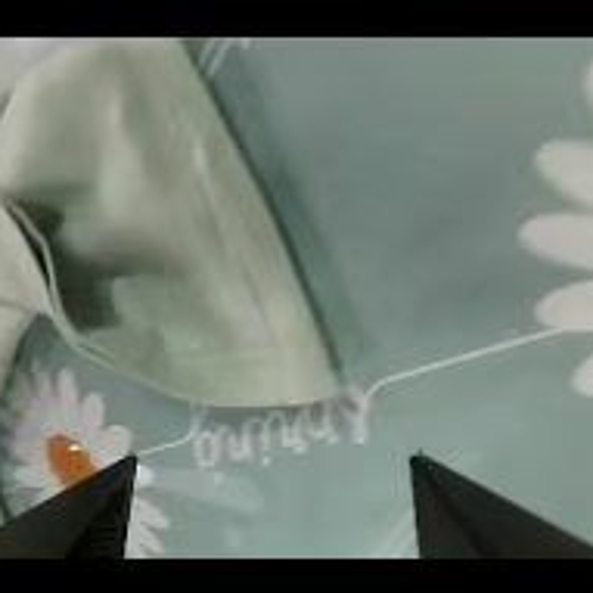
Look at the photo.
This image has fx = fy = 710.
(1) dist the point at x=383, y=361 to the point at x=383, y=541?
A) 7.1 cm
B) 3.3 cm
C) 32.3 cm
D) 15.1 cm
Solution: A
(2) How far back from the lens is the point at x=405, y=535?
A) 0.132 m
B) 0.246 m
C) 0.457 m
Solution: B
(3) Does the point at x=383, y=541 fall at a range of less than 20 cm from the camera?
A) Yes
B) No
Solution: B
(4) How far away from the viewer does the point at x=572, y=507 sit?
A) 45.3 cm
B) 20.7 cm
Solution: B
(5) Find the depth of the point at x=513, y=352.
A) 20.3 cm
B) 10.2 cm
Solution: A
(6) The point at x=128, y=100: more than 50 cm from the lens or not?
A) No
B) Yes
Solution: A
